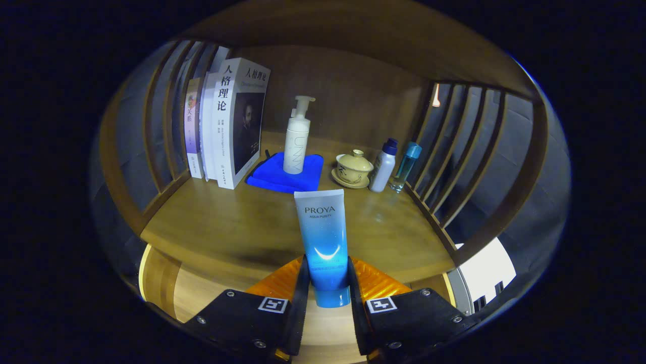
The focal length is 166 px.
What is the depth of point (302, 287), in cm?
8.8
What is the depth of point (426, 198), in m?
0.33
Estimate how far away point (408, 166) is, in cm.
35.5
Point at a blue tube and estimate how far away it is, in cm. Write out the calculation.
Pixel: (323, 242)
Opposite edges: (304, 250), (347, 248)
Size in the image = √((347 - 304)² + (250 - 248)²) = 43 px
Physical size ≈ 3.2 cm
Depth = focal length × physical size / size in the image = 166 × 3.2 / 43 = 12.4 cm
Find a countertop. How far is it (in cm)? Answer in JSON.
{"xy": [227, 227], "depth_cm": 19.9}
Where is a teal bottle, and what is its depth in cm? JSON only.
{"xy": [405, 166], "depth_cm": 35.9}
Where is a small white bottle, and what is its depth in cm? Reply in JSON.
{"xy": [383, 164], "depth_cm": 31.8}
